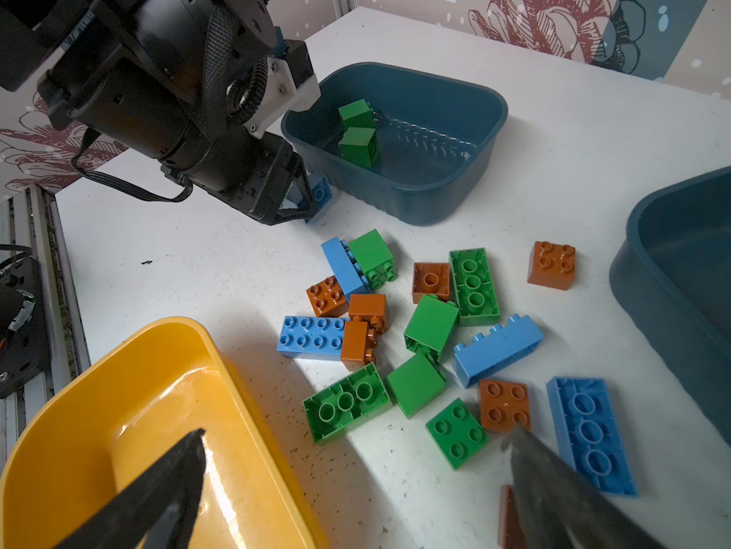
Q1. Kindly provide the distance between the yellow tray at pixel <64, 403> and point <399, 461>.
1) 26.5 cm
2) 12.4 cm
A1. 1

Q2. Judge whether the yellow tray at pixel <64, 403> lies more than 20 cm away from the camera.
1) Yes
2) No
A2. 1

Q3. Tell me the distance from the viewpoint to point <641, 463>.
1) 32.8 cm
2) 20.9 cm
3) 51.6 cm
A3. 2

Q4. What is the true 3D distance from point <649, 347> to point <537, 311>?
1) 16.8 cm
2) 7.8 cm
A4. 2

